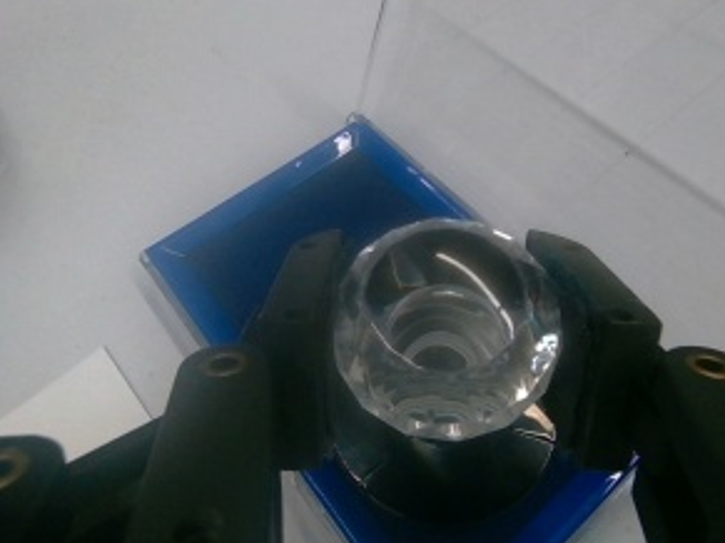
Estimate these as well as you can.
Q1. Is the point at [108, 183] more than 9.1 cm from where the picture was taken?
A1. yes

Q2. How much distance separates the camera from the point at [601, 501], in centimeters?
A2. around 12.0 cm

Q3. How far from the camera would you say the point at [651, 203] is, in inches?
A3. around 7.0 in

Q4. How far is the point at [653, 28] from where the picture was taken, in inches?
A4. around 8.8 in

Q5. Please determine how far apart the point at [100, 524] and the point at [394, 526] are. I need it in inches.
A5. around 2.9 in

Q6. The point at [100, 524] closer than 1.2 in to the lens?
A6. no

